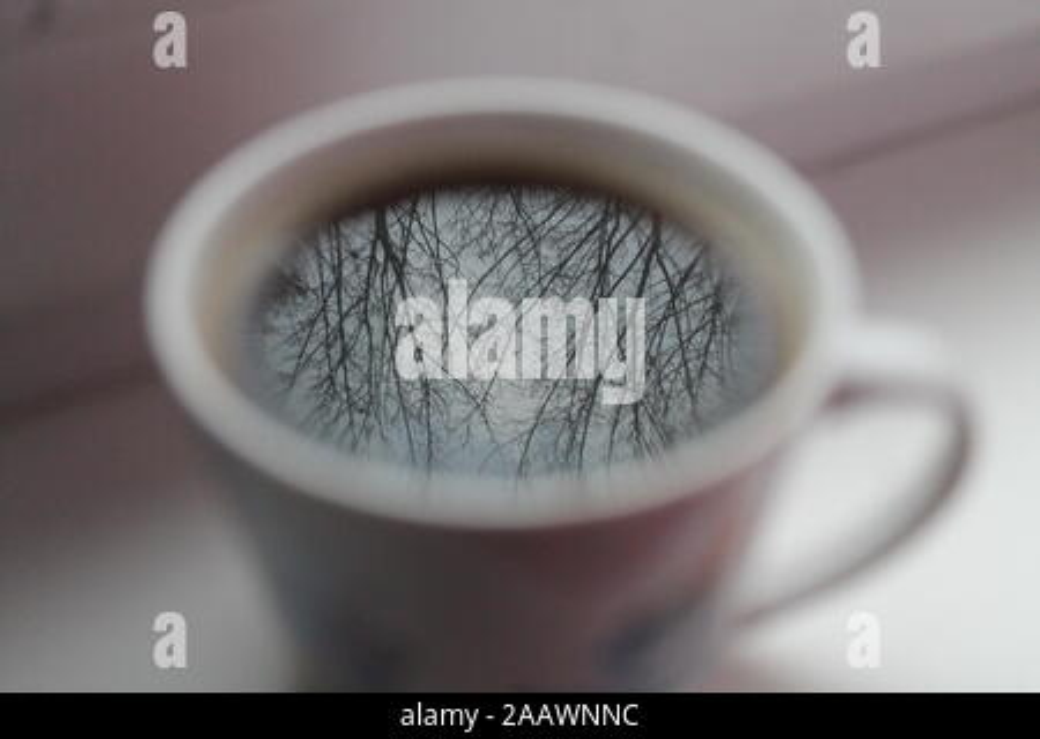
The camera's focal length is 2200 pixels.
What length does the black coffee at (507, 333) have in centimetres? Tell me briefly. Somewhere around 7.0 cm.
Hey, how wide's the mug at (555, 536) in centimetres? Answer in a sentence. I'd estimate 7.5 cm.
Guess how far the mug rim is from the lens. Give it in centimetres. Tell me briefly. About 26.1 cm from the camera.
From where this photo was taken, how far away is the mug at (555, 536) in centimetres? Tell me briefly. 25.6 cm from the camera.
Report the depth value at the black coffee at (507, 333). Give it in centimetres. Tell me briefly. 29.6 cm from the camera.
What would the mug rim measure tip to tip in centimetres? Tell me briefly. Best guess, 8.4 cm.
